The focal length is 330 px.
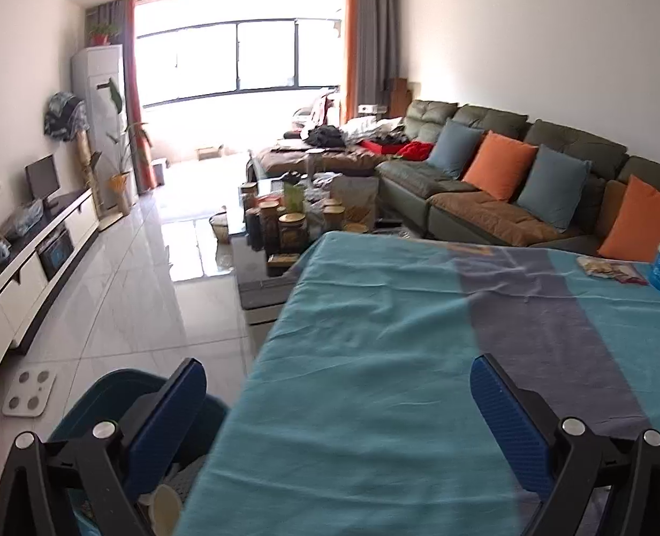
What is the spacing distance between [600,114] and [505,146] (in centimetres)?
69.3

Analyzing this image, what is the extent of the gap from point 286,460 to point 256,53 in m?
5.05

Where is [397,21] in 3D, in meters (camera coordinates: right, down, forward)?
(0.787, -2.938, 3.045)

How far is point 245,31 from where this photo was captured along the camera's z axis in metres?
3.71

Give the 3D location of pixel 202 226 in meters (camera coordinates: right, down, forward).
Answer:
(-0.998, -0.328, 2.427)

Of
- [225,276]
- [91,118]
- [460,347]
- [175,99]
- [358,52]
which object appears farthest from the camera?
[175,99]

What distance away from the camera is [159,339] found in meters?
1.34

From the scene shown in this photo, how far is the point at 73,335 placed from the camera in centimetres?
129.3

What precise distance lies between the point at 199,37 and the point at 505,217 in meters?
4.64

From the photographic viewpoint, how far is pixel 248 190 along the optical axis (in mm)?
1378

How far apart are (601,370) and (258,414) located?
0.32 metres

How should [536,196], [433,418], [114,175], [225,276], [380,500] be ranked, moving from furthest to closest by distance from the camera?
[114,175] > [225,276] > [536,196] > [433,418] > [380,500]

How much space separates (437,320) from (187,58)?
16.566ft

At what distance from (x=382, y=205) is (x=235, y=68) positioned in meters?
3.38

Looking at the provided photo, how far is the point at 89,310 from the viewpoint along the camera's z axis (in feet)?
4.88

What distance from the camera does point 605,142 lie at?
120.3 centimetres

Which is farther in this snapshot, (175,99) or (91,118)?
(175,99)

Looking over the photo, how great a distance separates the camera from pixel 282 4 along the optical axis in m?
3.34

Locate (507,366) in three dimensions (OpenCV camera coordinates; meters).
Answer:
(0.159, 0.089, 0.255)

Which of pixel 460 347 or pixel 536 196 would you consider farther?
pixel 536 196

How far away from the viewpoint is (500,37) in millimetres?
1843

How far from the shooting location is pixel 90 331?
1338 millimetres

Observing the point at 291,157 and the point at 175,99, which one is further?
the point at 175,99
